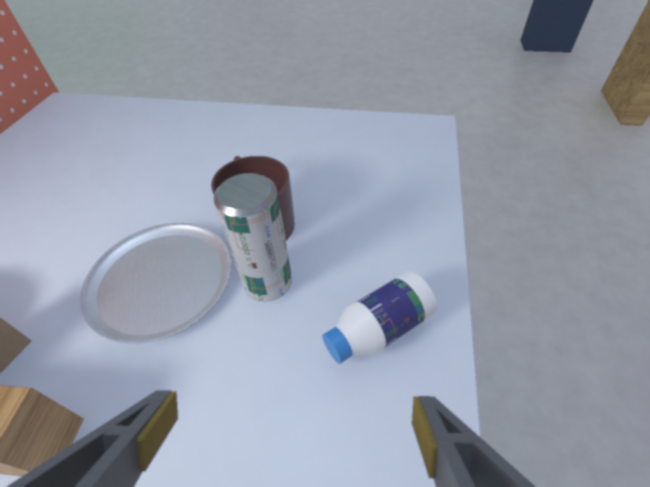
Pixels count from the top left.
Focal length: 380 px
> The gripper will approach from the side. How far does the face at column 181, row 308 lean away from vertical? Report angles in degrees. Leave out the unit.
90
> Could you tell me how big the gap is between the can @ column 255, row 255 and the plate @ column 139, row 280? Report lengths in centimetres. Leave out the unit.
1.4
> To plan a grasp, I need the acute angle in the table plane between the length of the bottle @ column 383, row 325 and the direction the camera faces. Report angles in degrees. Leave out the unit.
59
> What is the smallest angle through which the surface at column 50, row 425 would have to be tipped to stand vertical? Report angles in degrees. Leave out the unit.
0
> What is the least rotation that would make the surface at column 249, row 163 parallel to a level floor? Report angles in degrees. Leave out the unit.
89
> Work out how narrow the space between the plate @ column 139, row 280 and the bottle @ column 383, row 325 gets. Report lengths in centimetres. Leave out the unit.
12.0
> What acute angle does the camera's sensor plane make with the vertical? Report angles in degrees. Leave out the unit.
49
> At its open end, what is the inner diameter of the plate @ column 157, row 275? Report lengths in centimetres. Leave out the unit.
15.8
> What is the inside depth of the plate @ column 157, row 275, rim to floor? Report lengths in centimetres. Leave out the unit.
0.8
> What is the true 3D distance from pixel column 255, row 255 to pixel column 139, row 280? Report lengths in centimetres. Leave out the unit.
17.0
